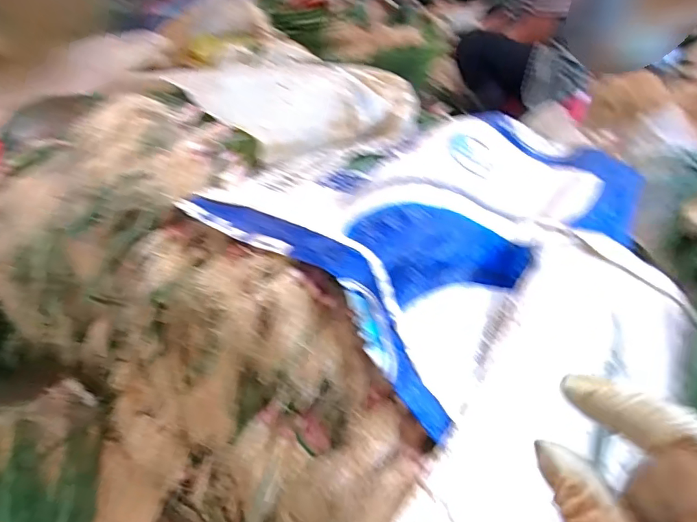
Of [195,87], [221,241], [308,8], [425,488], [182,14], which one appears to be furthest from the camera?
[308,8]

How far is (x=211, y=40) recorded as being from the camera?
1308mm

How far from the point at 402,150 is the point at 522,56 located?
3.356 ft

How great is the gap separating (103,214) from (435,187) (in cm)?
41.5

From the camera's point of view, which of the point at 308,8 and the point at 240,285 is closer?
the point at 240,285

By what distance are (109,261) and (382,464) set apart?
0.40 m

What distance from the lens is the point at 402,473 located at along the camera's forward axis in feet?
1.63

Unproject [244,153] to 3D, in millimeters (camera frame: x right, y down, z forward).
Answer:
(-143, -147, 648)

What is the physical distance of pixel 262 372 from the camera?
1.709 ft

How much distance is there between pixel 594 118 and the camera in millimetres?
1815

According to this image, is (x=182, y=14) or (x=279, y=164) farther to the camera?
(x=182, y=14)

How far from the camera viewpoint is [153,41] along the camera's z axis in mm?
1322

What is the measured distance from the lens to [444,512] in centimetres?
46.2

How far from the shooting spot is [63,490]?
707 millimetres

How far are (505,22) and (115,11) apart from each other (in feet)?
3.87

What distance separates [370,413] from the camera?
1.677 ft

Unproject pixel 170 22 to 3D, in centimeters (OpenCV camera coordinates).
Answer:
(-53.6, -71.6, 140.8)

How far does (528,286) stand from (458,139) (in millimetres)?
270

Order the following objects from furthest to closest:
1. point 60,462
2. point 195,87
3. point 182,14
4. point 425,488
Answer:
point 182,14, point 60,462, point 195,87, point 425,488

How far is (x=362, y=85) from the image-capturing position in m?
0.85

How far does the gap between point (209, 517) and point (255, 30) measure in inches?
53.49

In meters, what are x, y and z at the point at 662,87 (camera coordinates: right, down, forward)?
(1.110, -0.614, 1.763)

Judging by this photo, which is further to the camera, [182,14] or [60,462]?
[182,14]
